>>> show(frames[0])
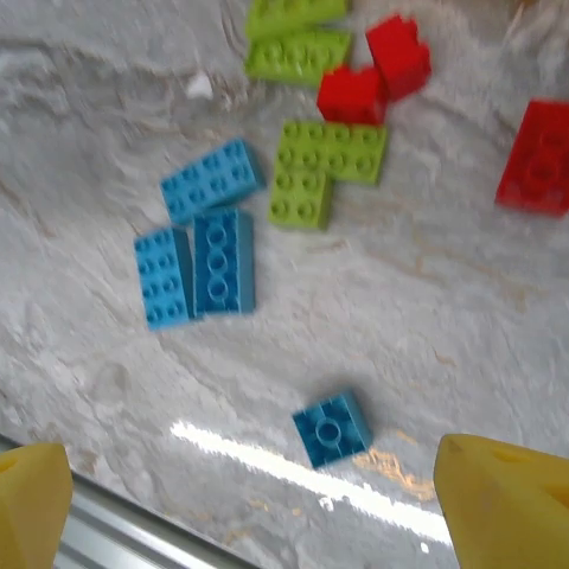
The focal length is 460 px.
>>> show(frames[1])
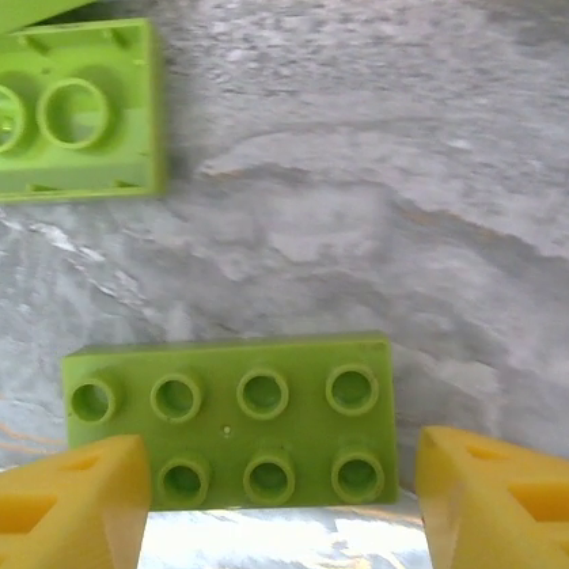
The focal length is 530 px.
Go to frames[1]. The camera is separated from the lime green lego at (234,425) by 9.6cm.
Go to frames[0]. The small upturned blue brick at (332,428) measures 3.7cm across.
